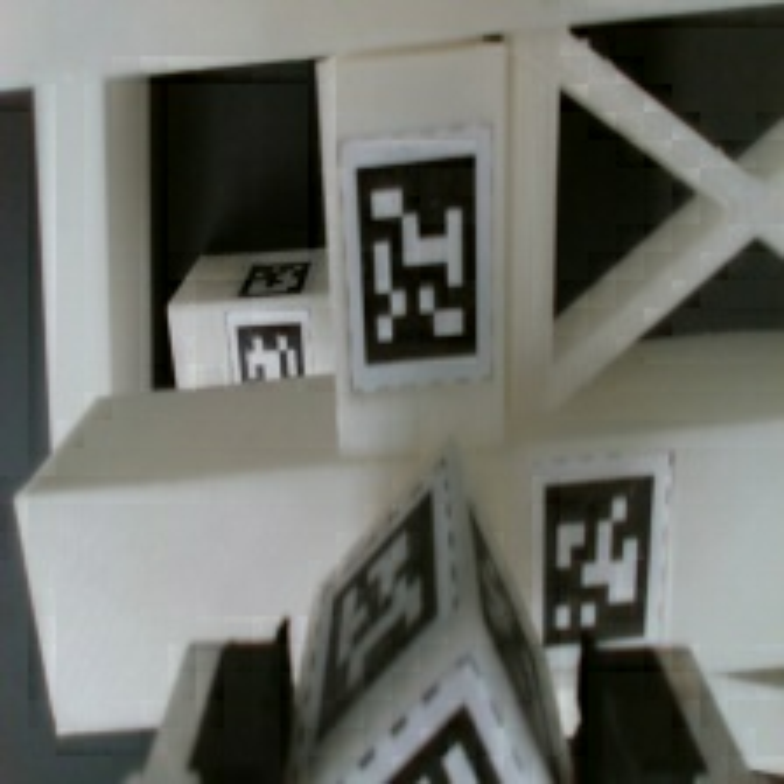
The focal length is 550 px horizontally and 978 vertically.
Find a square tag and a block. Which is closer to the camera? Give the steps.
Square tag: at (418, 225), depth ≈ 9.2 cm
Block: at (246, 316), depth ≈ 16.0 cm
Depths: 9.2 < 16.0
Closer to the camera: square tag
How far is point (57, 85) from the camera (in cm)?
14.9
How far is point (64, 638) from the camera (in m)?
0.10
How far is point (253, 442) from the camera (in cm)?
10.7
